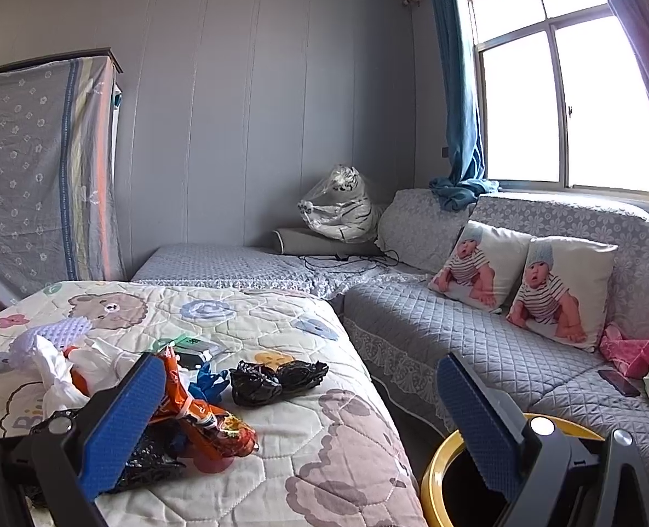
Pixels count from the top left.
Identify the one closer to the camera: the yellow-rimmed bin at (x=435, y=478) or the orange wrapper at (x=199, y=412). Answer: The orange wrapper.
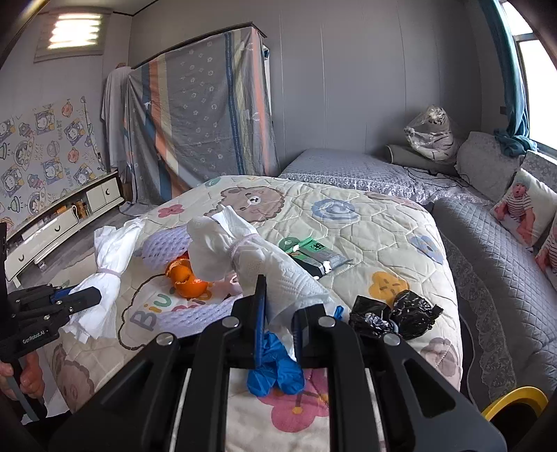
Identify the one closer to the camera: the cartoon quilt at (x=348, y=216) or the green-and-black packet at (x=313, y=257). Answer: The green-and-black packet.
